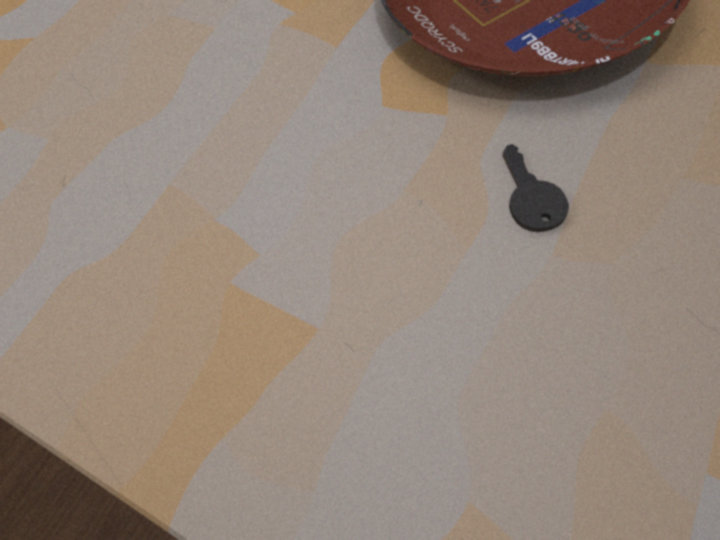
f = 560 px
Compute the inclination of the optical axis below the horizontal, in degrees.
62
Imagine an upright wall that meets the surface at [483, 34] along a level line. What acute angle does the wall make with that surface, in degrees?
90
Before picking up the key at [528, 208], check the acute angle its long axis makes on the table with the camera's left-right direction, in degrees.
67
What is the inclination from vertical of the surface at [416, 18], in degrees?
61
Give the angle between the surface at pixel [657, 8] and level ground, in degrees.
33
